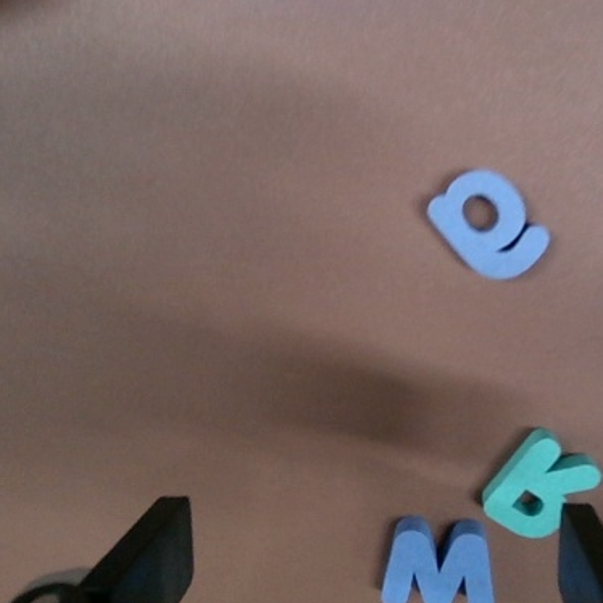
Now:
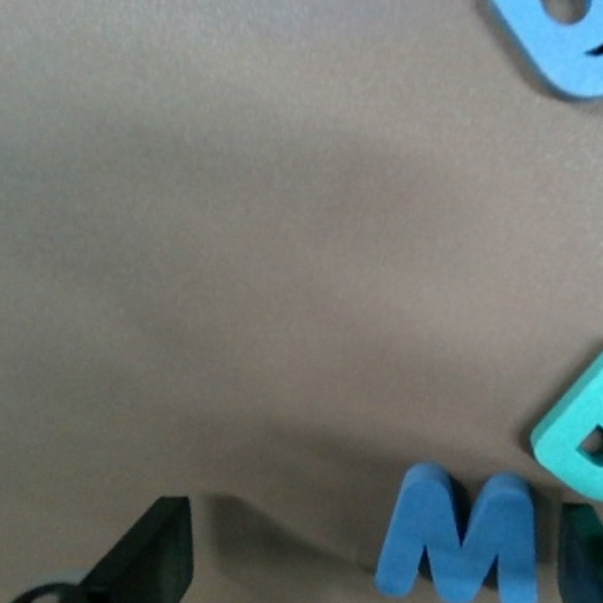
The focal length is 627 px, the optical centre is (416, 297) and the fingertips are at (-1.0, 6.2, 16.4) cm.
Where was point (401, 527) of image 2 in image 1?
[397, 561]
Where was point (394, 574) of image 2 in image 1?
[394, 592]
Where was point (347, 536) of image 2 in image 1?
[357, 565]
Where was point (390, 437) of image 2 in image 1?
[384, 499]
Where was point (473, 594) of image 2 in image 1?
[449, 601]
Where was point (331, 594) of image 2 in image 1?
out of view
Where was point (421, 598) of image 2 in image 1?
out of view
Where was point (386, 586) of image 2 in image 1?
[389, 599]
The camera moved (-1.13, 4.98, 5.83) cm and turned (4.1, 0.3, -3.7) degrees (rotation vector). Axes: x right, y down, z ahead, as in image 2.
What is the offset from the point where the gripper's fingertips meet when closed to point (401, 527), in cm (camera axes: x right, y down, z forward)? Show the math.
Match in image 1: (397, 561)
Lens distortion: small
Corrected for the turn = (397, 561) rotated by (-4.1, -0.3, 3.7) degrees = (374, 614)
Disparity in y = 614 - 527 = 87 px
Pixels from centre = 614 - 297 = 317 px
Depth = (focal length · move down - pixels from centre · move ahead) / disparity = (627 · 4.98 - 317 · 5.83) / 87 = (3122.46 - 1848.11) / 87 = 1274.35 / 87 = 14.6 cm
Right of the camera = (x - centre x) · depth / focal length = (401 - 416) · 14.6 / 627 = -0.3 cm
Down from the camera = (y - centre y) · depth / focal length = (527 - 297) · 14.6 / 627 = 5.4 cm
From the fingertips = (right, down, depth) - fingertips = (-0.3, 5.4, 14.6) - (-1.0, 6.2, 16.4) = (0.7, -0.8, -1.8) cm
Would closing now pinch that exact spot? yes
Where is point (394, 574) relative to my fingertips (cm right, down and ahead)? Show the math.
Match in image 1: (394, 592)
Lens distortion: small
Corrected for the turn = (394, 592) rotated by (-4.1, -0.3, 3.7) degrees = (369, 647)
Disparity in y = 647 - 574 = 73 px
Pixels from centre = 647 - 297 = 350 px
Depth = (focal length · move down - pixels from centre · move ahead) / disparity = (627 · 4.98 - 350 · 5.83) / 73 = (3122.46 - 2040.5) / 73 = 1081.96 / 73 = 14.8 cm
Right of the camera = (x - centre x) · depth / focal length = (394 - 416) · 14.8 / 627 = -0.5 cm
Down from the camera = (y - centre y) · depth / focal length = (574 - 297) · 14.8 / 627 = 6.5 cm
From the fingertips = (right, down, depth) - fingertips = (-0.5, 6.5, 14.8) - (-1.0, 6.2, 16.4) = (0.5, 0.3, -1.6) cm
Would closing now pinch that exact spot? yes
